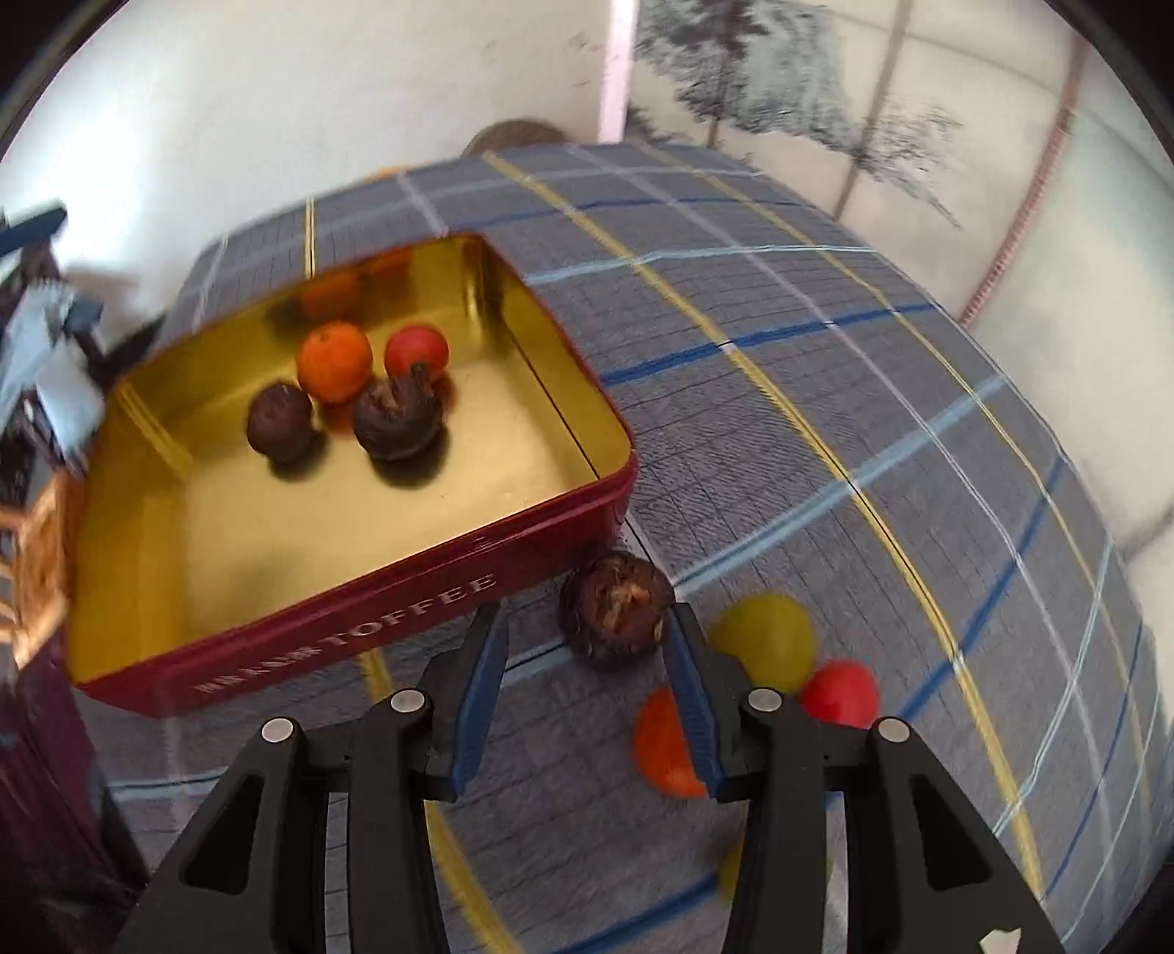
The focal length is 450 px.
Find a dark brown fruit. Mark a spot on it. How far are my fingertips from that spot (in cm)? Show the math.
Where the fingertips would meet: pixel (588, 623), depth ≈ 12.9 cm
Dark brown fruit: pixel (617, 610), depth ≈ 13.4 cm
Ahead = object depth - fingertip depth = 13.4 - 12.9 = 0.5 cm
Right of the fingertips ≈ 0.9 cm
Down from the fingertips ≈ -0.3 cm
Straight-line distance = √(ahead² + right² + down²) = √(0.5² + 0.9² + (-0.3)²) = 1.1 cm
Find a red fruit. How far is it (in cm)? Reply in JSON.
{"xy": [417, 353], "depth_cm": 18.7}
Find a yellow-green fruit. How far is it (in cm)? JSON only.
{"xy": [767, 641], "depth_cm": 12.6}
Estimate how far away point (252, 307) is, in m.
0.17
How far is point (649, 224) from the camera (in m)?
0.32
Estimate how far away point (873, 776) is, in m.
0.05
